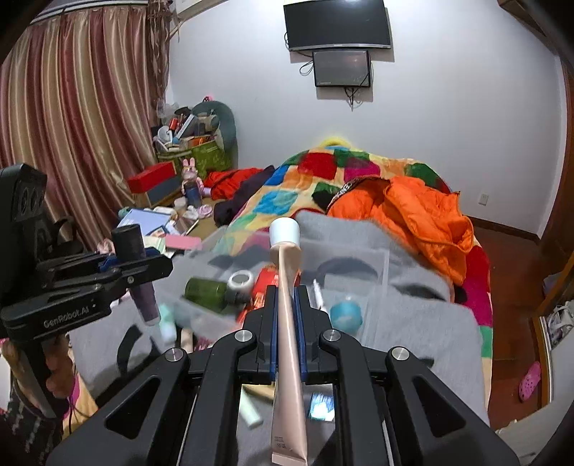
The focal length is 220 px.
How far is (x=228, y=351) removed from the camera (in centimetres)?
6.8

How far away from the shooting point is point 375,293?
0.269 metres

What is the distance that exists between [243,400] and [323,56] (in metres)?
1.737

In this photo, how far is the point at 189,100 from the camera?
1.744 meters

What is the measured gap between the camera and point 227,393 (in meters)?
0.051

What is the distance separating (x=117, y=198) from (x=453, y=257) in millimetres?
2096

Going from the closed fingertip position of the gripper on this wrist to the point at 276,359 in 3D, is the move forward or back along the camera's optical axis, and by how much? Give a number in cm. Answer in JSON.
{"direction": "back", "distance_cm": 5.7}

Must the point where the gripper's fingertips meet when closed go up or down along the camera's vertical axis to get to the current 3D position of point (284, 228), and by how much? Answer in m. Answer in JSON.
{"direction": "up", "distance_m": 0.044}

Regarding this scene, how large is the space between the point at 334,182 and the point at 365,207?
0.310m

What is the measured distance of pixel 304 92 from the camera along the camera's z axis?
1414 mm

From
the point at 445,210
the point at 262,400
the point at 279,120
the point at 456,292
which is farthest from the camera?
the point at 279,120

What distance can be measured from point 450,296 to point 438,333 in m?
0.158

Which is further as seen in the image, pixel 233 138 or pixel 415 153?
pixel 233 138

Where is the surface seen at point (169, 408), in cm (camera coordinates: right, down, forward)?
(-3.3, 4.9, 4.3)

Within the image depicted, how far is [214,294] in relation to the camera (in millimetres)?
276

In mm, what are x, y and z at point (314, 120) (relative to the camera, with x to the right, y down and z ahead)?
(243, -905, 1528)

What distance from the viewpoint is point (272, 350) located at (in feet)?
0.243

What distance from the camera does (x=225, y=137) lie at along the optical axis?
5.539 ft

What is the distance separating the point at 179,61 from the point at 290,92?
1.262 metres

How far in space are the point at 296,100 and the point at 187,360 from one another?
1.800 meters

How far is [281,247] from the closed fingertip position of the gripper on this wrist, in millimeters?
38

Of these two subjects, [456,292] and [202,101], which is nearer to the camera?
[456,292]

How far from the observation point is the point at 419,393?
0.048m

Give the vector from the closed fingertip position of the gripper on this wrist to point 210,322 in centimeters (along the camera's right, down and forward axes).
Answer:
(-7.2, 4.6, 7.0)

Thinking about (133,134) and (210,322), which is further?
(133,134)

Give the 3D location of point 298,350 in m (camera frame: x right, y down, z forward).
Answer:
(0.006, 0.044, 0.079)

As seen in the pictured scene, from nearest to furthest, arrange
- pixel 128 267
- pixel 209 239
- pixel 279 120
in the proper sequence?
pixel 128 267 < pixel 209 239 < pixel 279 120
